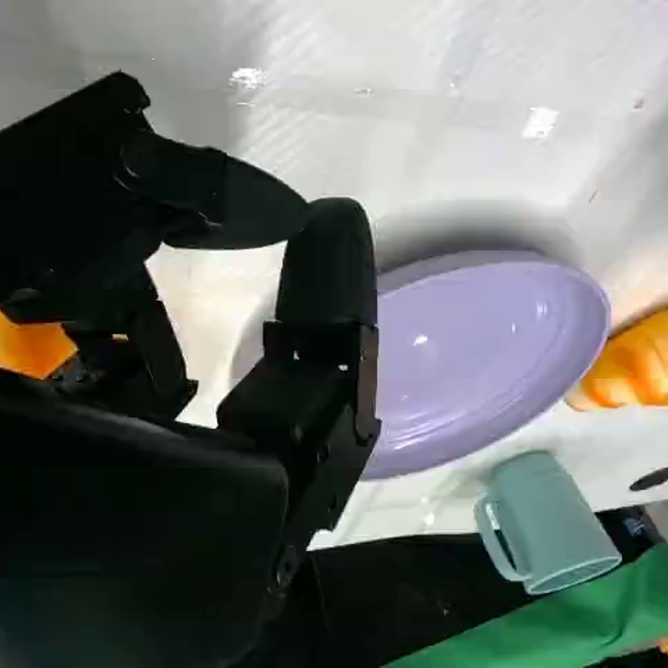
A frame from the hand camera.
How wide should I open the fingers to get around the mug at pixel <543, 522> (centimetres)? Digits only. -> 8.7
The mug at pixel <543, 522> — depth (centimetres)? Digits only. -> 41.2
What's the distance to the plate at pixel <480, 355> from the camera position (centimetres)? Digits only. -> 31.0
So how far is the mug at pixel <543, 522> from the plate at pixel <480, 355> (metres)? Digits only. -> 0.185
